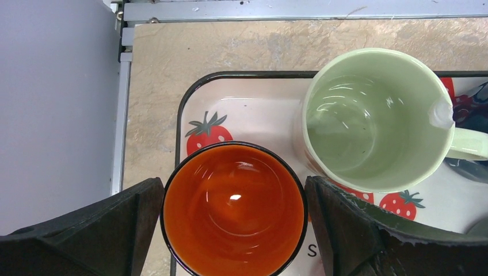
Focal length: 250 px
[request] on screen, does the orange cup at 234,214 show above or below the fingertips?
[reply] The orange cup at 234,214 appears below the fingertips in the photo.
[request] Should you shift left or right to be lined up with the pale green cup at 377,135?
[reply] Right, judging by the image.
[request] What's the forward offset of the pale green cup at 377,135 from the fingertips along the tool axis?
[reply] I'd say 6.8 centimeters.
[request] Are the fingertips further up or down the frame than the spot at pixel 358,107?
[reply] In the frame, the fingertips appear further down.
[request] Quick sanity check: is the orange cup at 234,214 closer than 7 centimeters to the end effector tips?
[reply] yes
